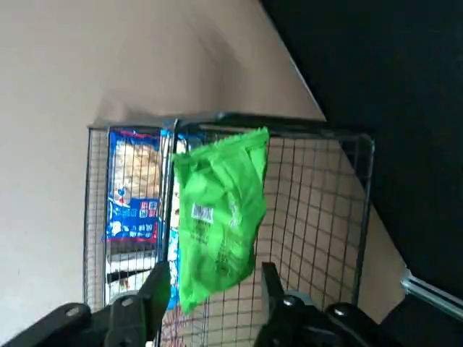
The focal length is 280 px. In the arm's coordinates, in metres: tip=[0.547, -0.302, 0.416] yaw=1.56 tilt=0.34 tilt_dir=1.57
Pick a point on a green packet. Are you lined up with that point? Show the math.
Green packet: at (221, 175)
Where the gripper would land: (210, 262)
Error right in the image ~ 0.004 m
Error up in the image ~ 0.054 m
Image right, in the arm's axes = (cos(yaw), sin(yaw)) = (cos(1.56), sin(1.56)) = (0.011, 1.000)
Image up, in the arm's axes = (-sin(yaw), cos(yaw)) = (-1.000, 0.011)
Move = error right * image right + error up * image up = 0.004 * (0.011, 1.000) + 0.054 * (-1.000, 0.011) = (-0.054, 0.005) m
Goal = tip + move = (0.547, -0.302) + (-0.054, 0.005) = (0.493, -0.297) m
Length of the move = sqrt((-0.054)**2 + 0.005**2) = 0.054 m
Lined up (within 0.02 m)? 0.054 >= 0.02, so no
